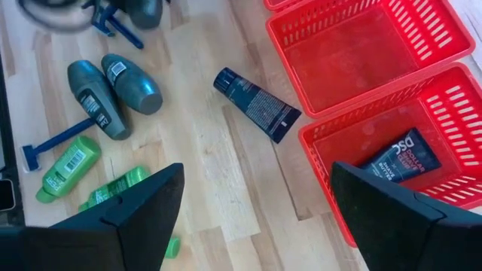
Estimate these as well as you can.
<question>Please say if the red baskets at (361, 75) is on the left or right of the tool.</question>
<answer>Right</answer>
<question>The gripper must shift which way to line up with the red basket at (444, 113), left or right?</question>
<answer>Right</answer>
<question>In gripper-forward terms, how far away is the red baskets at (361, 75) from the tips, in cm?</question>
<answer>18.5 cm</answer>
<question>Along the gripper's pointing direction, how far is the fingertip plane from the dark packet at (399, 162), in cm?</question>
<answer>12.3 cm</answer>
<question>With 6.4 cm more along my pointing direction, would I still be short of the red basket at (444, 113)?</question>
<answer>Yes</answer>
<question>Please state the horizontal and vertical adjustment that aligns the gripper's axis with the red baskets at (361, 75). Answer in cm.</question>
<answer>Right 12.6 cm / up 2.3 cm</answer>
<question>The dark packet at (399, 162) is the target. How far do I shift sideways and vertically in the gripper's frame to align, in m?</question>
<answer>Right 0.149 m / down 0.054 m</answer>
